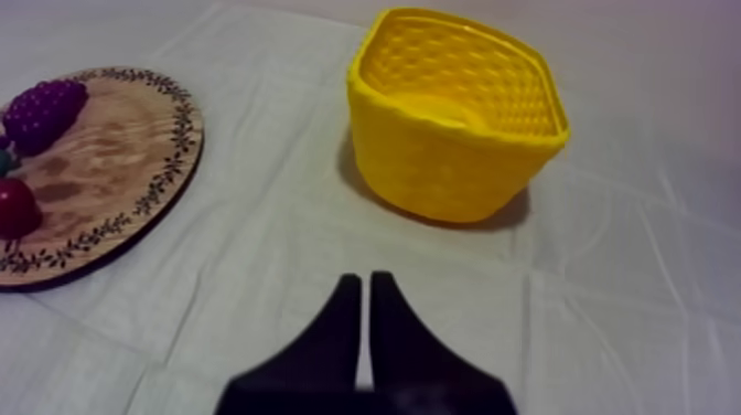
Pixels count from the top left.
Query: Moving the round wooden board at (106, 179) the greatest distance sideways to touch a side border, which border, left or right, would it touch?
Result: Right.
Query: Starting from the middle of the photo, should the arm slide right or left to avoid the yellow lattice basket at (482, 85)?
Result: Left.
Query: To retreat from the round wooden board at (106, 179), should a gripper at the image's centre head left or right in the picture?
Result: Right.
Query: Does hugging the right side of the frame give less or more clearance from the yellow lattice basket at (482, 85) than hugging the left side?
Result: Less.
